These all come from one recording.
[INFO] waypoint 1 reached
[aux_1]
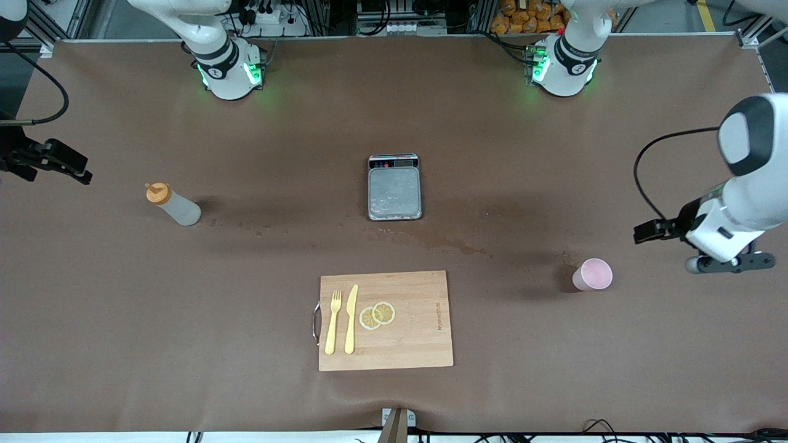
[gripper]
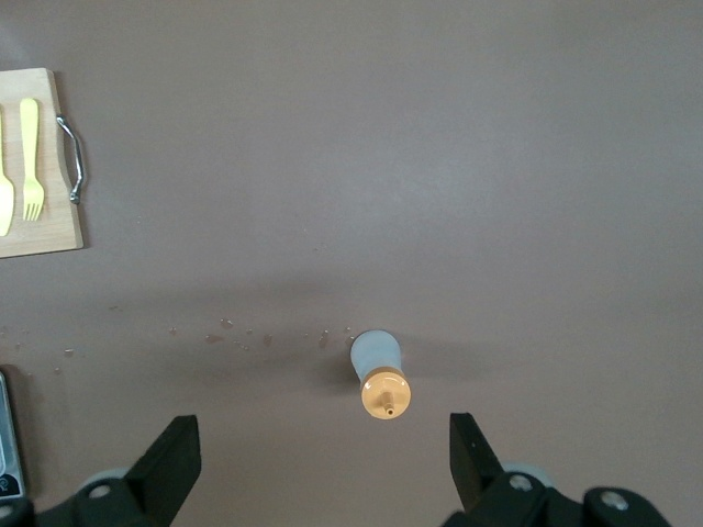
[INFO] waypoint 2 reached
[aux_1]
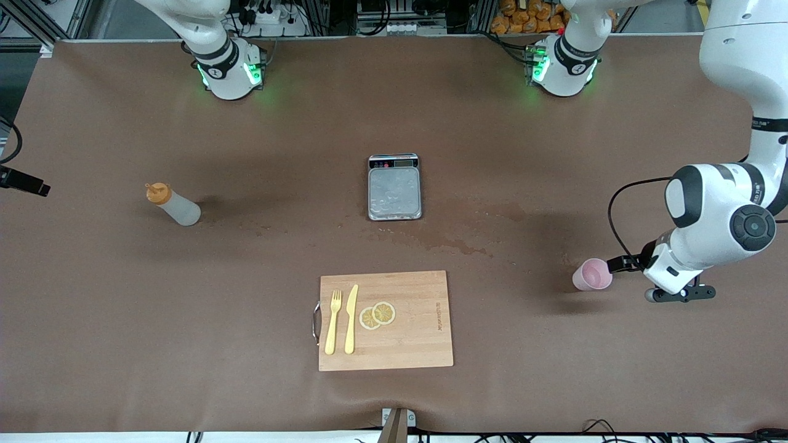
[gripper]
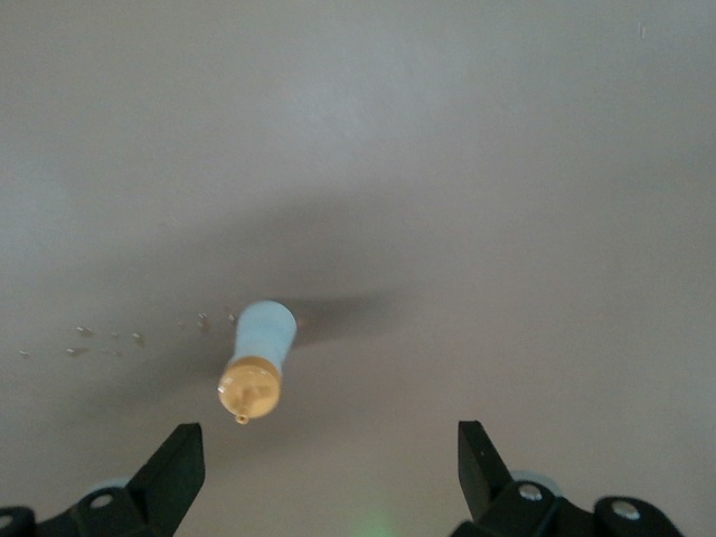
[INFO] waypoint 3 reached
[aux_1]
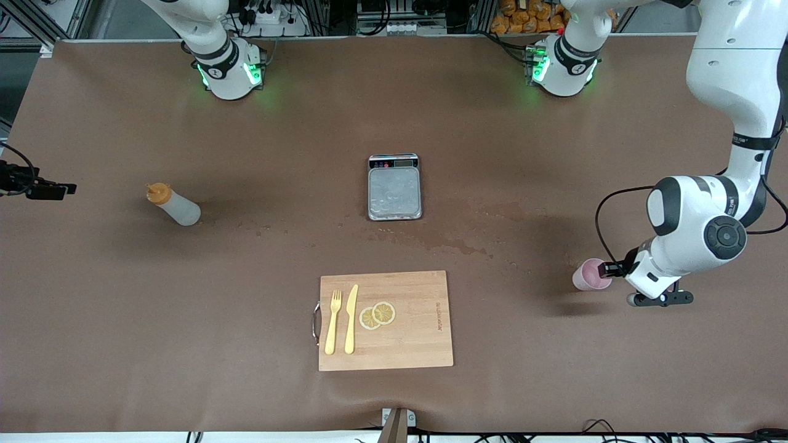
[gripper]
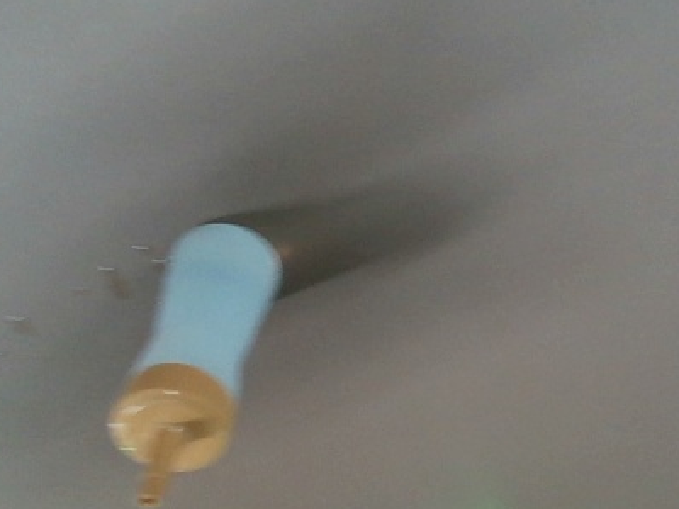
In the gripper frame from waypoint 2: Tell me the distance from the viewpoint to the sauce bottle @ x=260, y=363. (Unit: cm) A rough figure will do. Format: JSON {"estimate_cm": 40}
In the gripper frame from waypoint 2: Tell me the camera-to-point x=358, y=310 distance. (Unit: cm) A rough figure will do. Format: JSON {"estimate_cm": 55}
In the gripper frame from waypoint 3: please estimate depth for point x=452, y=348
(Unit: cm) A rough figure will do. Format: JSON {"estimate_cm": 48}
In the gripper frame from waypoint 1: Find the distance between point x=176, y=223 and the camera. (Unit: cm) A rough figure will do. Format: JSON {"estimate_cm": 59}
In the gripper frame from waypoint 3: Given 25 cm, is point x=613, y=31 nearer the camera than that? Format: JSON {"estimate": false}
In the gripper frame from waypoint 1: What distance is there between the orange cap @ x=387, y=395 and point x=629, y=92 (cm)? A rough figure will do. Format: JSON {"estimate_cm": 53}
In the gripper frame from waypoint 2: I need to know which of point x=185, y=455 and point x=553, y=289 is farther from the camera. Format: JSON {"estimate": "point x=553, y=289"}
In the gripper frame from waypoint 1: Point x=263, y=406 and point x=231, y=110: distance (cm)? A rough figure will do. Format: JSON {"estimate_cm": 42}
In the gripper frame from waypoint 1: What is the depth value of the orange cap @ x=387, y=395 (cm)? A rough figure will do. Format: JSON {"estimate_cm": 45}
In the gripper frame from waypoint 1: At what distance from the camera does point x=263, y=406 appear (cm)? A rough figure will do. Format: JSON {"estimate_cm": 62}
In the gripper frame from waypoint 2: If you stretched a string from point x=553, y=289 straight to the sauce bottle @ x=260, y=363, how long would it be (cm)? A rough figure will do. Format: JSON {"estimate_cm": 39}
